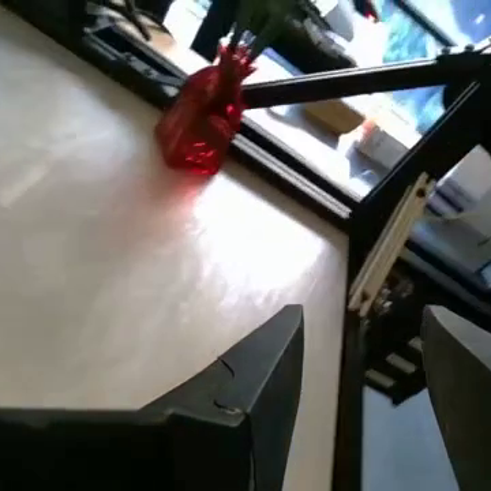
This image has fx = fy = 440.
Query: Check whether the red vase at (198,124) sits less than 20 cm away from the jaw tips.
Result: nope
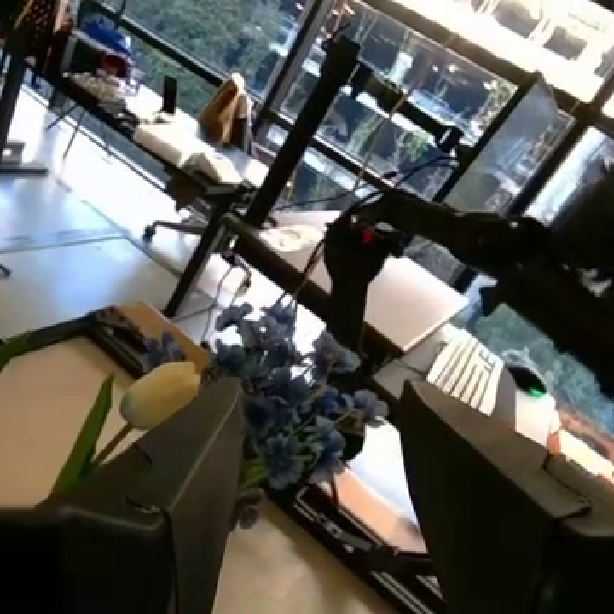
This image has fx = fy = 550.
Query: Check whether the blue blooms at (287,384) sits less than 20 cm away from the jaw tips.
Result: nope
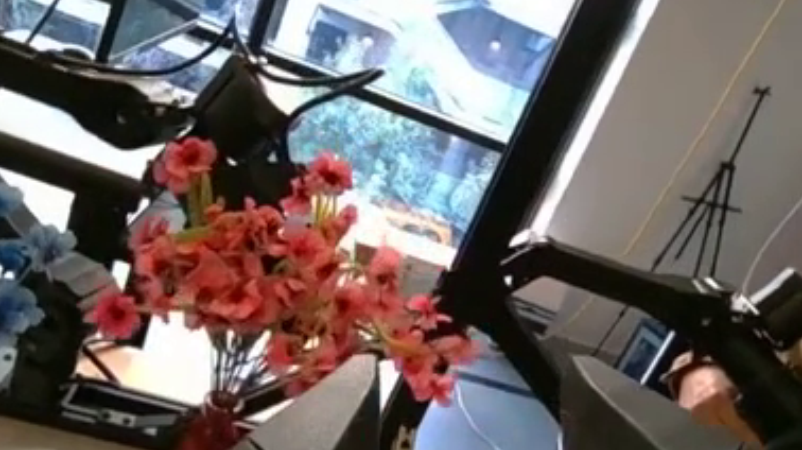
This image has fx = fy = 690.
Query: Check whether the pink flowers at (264,274) sits less than 20 cm away from the jaw tips.
Result: nope
